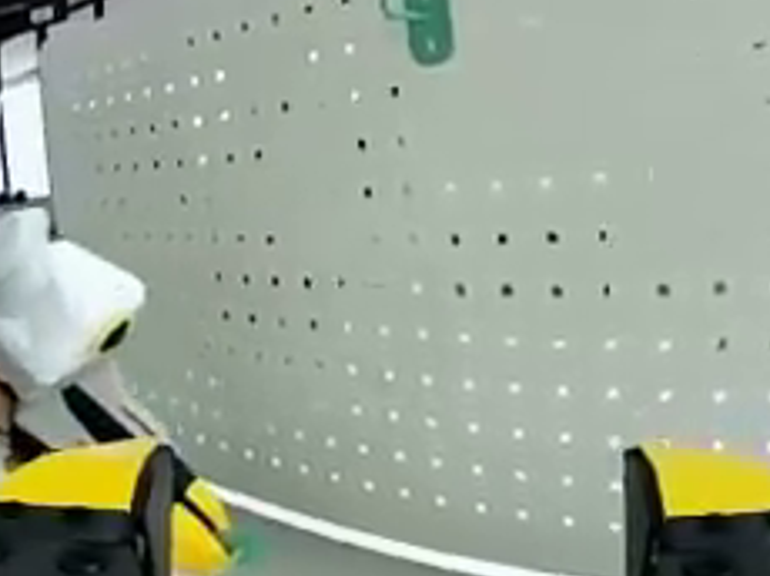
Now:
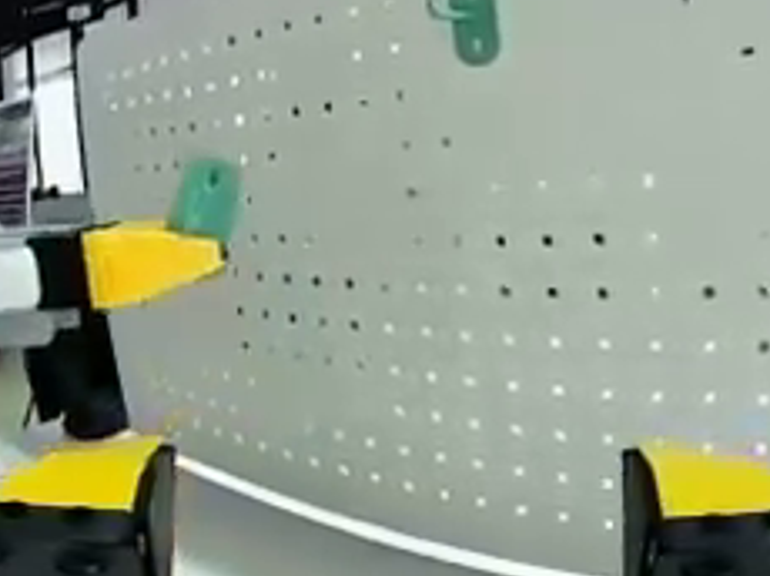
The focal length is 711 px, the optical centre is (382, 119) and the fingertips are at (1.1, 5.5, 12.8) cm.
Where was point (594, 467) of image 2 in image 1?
[552, 464]
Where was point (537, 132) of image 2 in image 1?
[494, 132]
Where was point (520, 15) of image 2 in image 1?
[475, 16]
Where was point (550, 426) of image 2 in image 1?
[508, 425]
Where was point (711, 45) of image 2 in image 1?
[668, 45]
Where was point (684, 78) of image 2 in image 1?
[639, 78]
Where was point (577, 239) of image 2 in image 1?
[531, 237]
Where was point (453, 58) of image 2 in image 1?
[408, 59]
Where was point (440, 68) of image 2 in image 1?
[395, 69]
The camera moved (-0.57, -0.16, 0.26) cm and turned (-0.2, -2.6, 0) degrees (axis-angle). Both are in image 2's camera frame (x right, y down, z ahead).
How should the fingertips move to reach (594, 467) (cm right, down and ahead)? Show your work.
Match in image 1: (552, 464)
Lens distortion: too large to triangulate
Depth by eye: about 31.8 cm
Right of the camera: about 10.7 cm
Down from the camera: about 17.6 cm
From the fingertips = (right, down, depth) - fingertips = (10.7, 17.6, 31.8) - (1.1, 5.5, 12.8) = (9.6, 12.1, 19.0) cm
Between the fingers? no
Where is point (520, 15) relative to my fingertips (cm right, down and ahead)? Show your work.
Match in image 1: (475, 16)
Lens distortion: too large to triangulate
Depth by eye: about 33.3 cm
Right of the camera: about 6.6 cm
Down from the camera: about -5.0 cm
From the fingertips = (right, down, depth) - fingertips = (6.6, -5.0, 33.3) - (1.1, 5.5, 12.8) = (5.5, -10.5, 20.5) cm
Between the fingers? no
